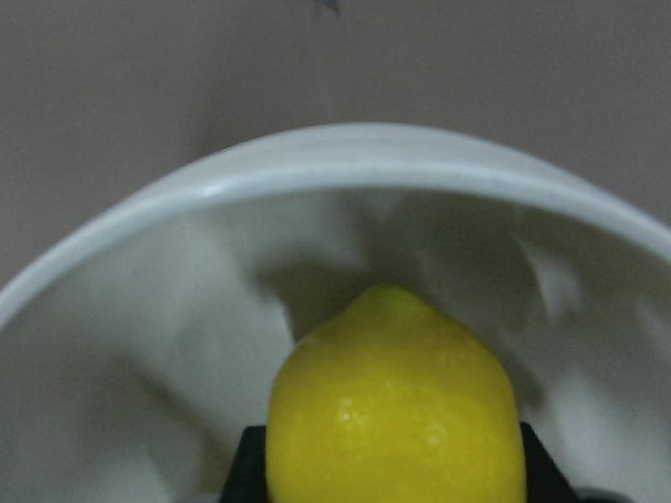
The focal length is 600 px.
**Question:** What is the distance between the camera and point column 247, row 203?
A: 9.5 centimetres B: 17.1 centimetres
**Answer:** B

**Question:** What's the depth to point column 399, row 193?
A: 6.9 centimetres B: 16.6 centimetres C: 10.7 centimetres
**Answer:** B

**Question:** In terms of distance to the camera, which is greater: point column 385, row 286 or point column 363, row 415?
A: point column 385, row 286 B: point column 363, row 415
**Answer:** A

